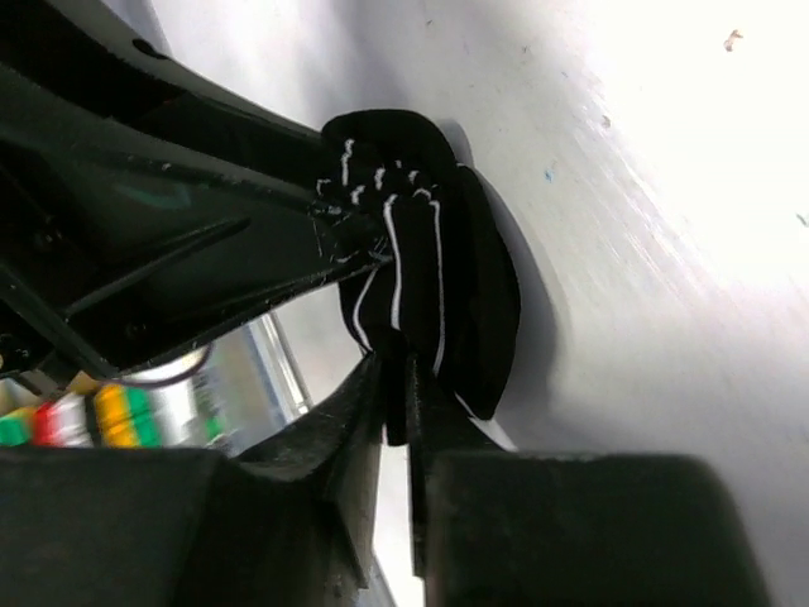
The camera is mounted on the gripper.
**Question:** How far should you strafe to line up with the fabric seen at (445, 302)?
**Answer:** Best guess: 1.3 cm right.

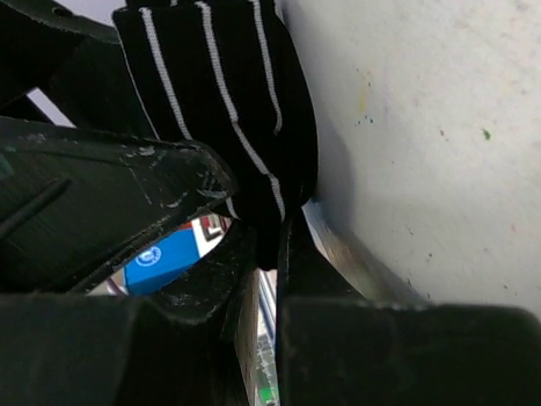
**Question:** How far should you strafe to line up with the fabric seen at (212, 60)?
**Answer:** Best guess: 1.4 cm left.

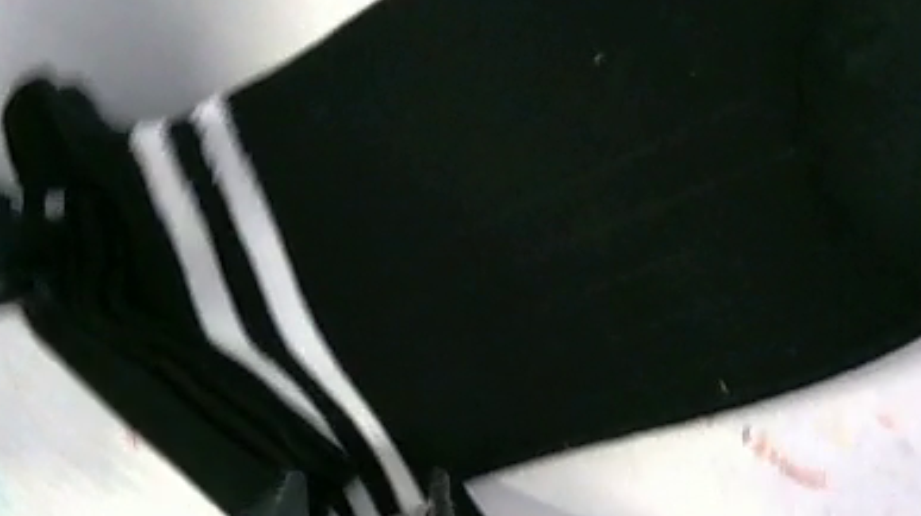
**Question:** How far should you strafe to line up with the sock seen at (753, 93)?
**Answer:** Best guess: 5.4 cm right.

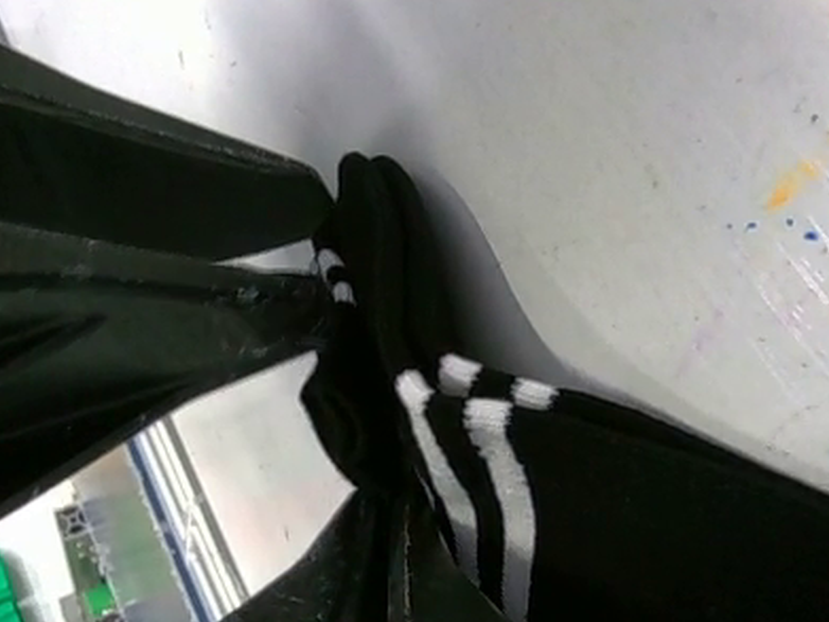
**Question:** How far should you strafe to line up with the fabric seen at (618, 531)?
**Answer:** Best guess: 2.9 cm right.

